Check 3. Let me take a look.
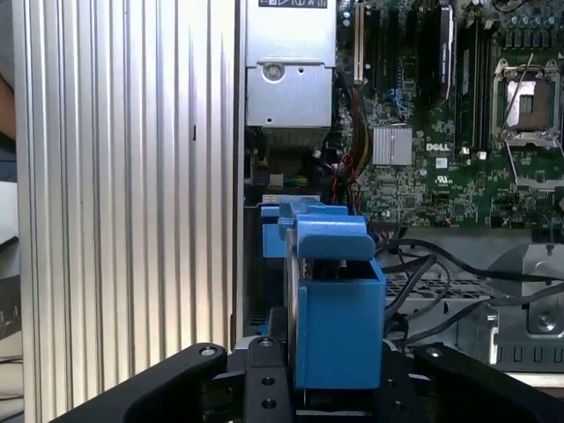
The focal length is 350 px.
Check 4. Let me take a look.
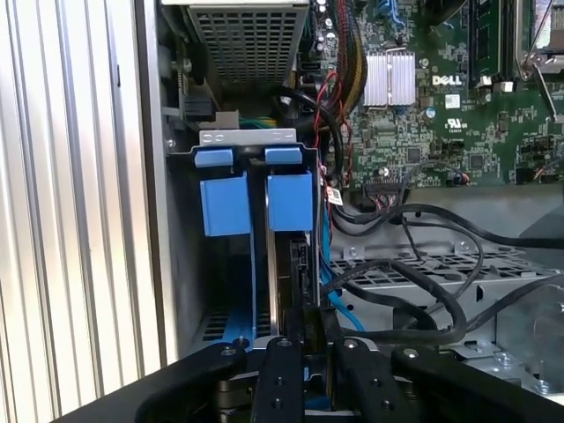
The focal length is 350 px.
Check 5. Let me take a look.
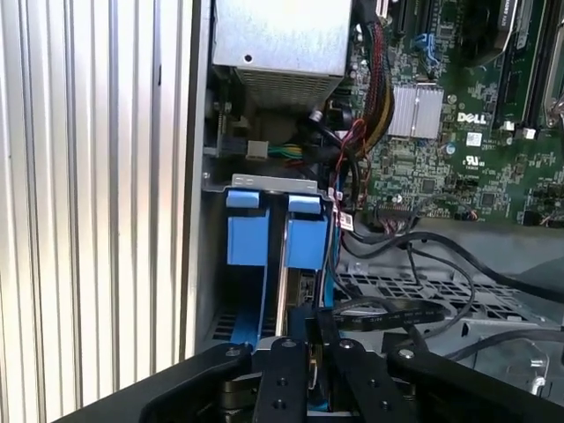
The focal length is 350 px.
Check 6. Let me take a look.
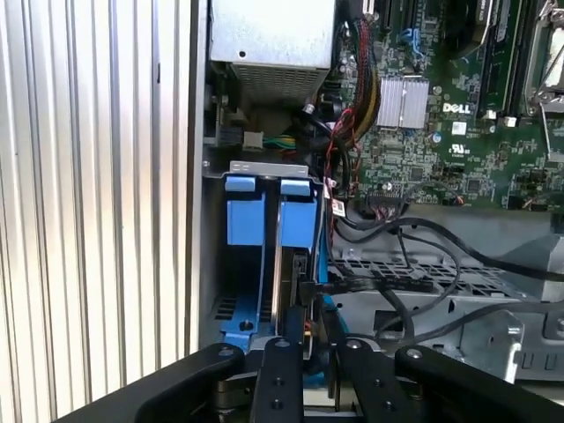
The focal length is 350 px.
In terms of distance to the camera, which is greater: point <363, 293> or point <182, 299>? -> point <182, 299>
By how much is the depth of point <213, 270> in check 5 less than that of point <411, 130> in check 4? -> 2.5 inches
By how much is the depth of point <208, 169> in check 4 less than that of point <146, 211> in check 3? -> 10.3 inches
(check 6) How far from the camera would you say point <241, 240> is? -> 8.0 inches
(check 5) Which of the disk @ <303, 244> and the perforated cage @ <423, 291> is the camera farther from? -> the perforated cage
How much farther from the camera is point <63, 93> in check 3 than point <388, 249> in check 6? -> 2.2 inches
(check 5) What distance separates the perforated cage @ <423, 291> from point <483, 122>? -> 6.4 inches
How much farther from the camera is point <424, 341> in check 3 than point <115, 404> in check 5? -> 9.7 inches
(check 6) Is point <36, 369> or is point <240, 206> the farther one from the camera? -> point <36, 369>
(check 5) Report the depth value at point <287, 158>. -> 10.1 inches
